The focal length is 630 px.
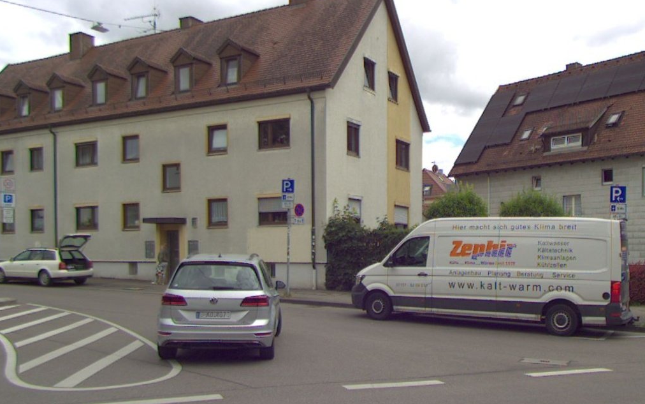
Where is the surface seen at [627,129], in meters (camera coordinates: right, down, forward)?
(14.19, -3.28, 28.42)

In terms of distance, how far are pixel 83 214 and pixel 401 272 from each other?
1957 centimetres

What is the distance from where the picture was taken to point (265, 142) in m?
24.0

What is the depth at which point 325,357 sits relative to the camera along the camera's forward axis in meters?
9.54

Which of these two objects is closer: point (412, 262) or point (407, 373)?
point (407, 373)

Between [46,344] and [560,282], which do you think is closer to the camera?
[46,344]

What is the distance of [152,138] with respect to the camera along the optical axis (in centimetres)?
2706

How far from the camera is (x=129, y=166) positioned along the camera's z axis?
27.7 metres

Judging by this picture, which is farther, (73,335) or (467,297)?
(467,297)

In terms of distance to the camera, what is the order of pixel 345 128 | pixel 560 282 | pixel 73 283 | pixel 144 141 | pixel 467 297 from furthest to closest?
pixel 144 141 > pixel 345 128 > pixel 73 283 > pixel 467 297 > pixel 560 282

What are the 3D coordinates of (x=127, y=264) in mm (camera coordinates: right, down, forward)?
(-8353, 2626, 27892)

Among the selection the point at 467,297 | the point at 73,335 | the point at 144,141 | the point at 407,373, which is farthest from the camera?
the point at 144,141

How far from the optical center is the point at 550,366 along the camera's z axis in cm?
883

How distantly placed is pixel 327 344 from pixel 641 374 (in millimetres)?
4996

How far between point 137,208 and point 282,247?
7.50 m

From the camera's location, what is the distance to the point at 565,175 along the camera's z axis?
30.3 meters

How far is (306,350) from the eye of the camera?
32.7ft

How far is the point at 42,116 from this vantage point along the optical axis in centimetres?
3060

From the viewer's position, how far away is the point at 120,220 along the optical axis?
28.0 m

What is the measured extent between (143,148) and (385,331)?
58.4 feet

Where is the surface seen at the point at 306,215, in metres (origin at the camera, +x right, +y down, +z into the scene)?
(-0.52, 0.48, 22.91)

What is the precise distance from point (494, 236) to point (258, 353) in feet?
23.0

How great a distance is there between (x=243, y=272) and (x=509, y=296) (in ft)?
23.1
